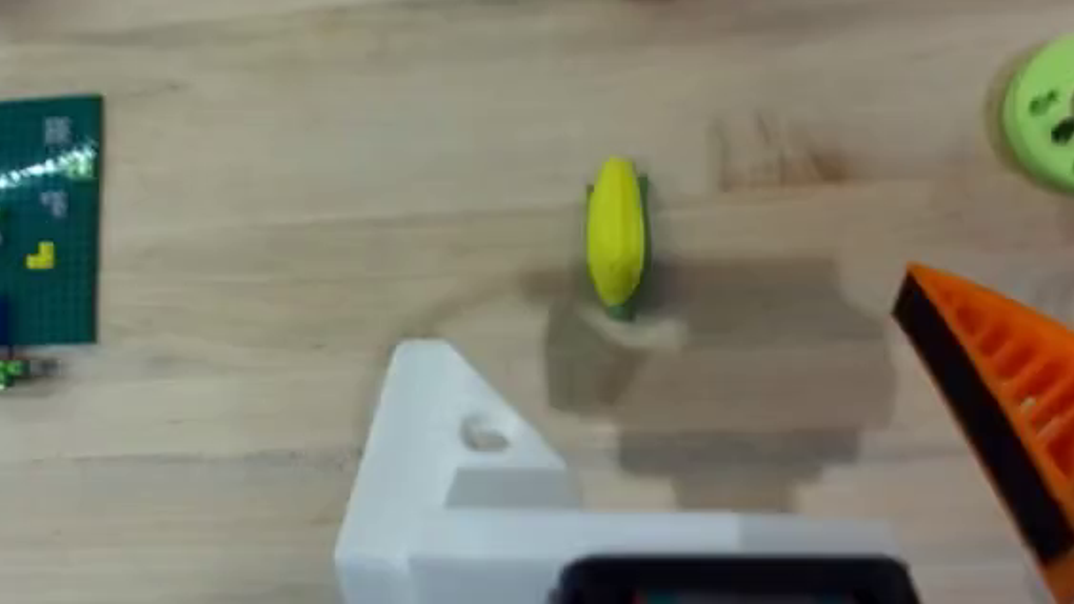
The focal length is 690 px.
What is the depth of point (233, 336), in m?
0.428
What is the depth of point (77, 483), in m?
0.431
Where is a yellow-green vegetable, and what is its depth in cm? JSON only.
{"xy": [617, 231], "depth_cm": 37.5}
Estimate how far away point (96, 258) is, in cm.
44.3
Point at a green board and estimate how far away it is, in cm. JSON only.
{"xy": [35, 231], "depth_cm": 44.6}
